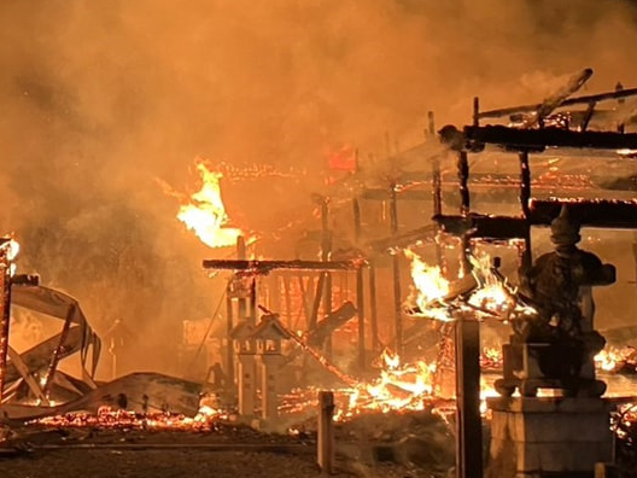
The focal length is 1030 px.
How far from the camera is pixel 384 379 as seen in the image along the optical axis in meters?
19.9

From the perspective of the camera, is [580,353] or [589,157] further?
[589,157]

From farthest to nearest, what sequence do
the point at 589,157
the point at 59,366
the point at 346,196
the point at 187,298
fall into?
the point at 187,298
the point at 59,366
the point at 346,196
the point at 589,157

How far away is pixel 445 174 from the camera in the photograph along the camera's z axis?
69.1 feet

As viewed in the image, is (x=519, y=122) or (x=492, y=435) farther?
(x=519, y=122)

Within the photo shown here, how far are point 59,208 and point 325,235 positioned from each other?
18.6 m

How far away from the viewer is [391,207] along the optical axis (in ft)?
71.2

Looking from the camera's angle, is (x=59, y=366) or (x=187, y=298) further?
(x=187, y=298)

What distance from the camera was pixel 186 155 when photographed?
34.6 meters

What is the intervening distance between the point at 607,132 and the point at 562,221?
516cm

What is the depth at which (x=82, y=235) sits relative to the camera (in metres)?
37.8

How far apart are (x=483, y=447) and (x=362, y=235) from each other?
13692 millimetres

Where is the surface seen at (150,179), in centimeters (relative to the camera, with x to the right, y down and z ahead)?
(-610, -216, 3702)

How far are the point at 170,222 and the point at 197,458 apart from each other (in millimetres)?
23746

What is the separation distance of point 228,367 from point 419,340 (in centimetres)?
402

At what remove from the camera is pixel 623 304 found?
30605mm

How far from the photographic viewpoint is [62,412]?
17.1 metres

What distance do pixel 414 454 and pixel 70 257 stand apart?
26.1m

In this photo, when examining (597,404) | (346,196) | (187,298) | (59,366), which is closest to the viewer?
(597,404)

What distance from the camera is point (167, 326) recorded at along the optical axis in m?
35.2

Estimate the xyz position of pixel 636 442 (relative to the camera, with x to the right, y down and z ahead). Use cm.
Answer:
(383, 250, 1364)

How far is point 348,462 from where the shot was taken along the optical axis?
13381 millimetres

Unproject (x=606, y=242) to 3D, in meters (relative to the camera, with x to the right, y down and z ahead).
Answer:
(6.62, 0.05, 25.76)
